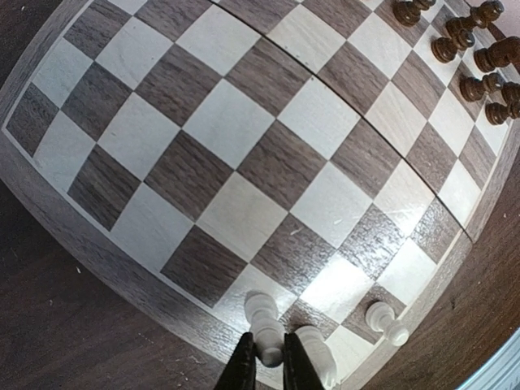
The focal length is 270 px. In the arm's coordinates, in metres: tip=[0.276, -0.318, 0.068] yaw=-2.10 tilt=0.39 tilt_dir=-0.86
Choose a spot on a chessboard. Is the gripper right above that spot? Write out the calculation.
Chessboard: pixel (289, 149)
Where the gripper would land: (270, 345)
Offset right in the picture ≈ 0.012 m
Offset up in the picture ≈ 0.075 m
Picture right, in the arm's axes = (cos(yaw), sin(yaw)) = (cos(-2.10), sin(-2.10)) = (-0.505, -0.863)
Picture up, in the arm's axes = (-sin(yaw), cos(yaw)) = (0.863, -0.505)
Move = offset right × picture right + offset up × picture up = 0.012 × (-0.505, -0.863) + 0.075 × (0.863, -0.505) = (0.059, -0.048) m
New position = tip + move = (0.276, -0.318) + (0.059, -0.048) = (0.335, -0.366) m
Distance to move = √(0.059² + (-0.048)²) = 0.076 m
Lined up (within 0.02 m)? 0.076 ≥ 0.02, so no
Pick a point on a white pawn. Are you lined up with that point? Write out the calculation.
White pawn: pixel (379, 317)
Where the gripper would land: (270, 345)
Offset right in the picture ≈ 0.060 m
Offset up in the picture ≈ -0.008 m (as if seen from straight overhead; perspective puts the point's pixel above the landing spot)
Picture right, in the arm's axes = (cos(yaw), sin(yaw)) = (cos(-2.10), sin(-2.10)) = (-0.505, -0.863)
Picture up, in the arm's axes = (-sin(yaw), cos(yaw)) = (0.863, -0.505)
Move = offset right × picture right + offset up × picture up = 0.060 × (-0.505, -0.863) + (-0.008) × (0.863, -0.505) = (-0.037, -0.048) m
New position = tip + move = (0.276, -0.318) + (-0.037, -0.048) = (0.239, -0.366) m
Distance to move = √((-0.037)² + (-0.048)²) = 0.061 m
Lined up (within 0.02 m)? 0.061 ≥ 0.02, so no
